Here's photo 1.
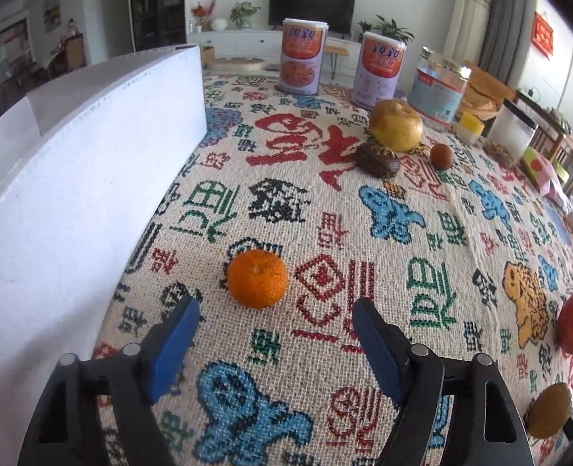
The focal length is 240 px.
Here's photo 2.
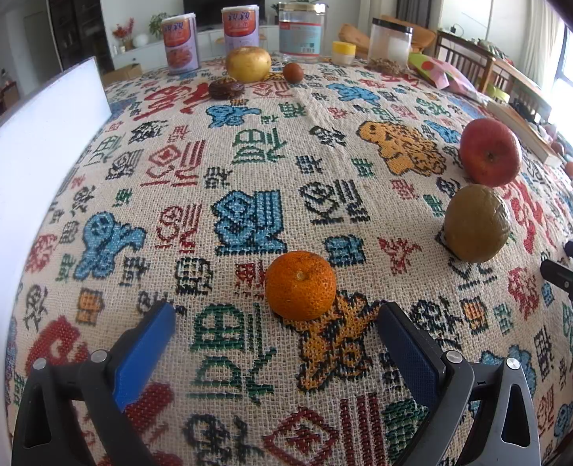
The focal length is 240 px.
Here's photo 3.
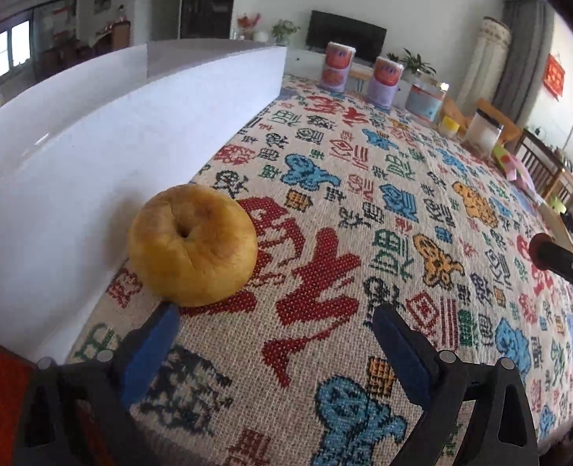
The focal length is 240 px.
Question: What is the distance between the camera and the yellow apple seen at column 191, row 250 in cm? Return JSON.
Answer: {"answer_cm": 10.7}

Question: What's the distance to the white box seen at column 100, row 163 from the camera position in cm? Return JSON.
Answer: {"answer_cm": 9.2}

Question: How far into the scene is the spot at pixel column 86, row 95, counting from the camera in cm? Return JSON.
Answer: {"answer_cm": 26.5}

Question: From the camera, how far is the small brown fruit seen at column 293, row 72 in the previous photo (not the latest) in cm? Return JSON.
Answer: {"answer_cm": 28.1}

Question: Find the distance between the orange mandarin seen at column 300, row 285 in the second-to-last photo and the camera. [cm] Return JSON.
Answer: {"answer_cm": 9.8}

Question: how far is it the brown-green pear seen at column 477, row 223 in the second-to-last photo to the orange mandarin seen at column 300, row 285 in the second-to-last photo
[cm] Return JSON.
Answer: {"answer_cm": 10.5}

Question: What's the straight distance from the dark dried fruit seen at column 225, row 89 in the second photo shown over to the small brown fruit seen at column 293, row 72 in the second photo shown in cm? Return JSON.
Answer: {"answer_cm": 9.9}

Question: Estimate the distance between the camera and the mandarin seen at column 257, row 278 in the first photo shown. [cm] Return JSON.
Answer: {"answer_cm": 12.0}

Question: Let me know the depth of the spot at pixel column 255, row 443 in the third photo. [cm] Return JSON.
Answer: {"answer_cm": 8.5}

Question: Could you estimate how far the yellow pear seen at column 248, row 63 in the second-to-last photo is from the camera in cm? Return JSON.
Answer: {"answer_cm": 26.5}

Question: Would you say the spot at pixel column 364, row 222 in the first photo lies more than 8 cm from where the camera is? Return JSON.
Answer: {"answer": true}

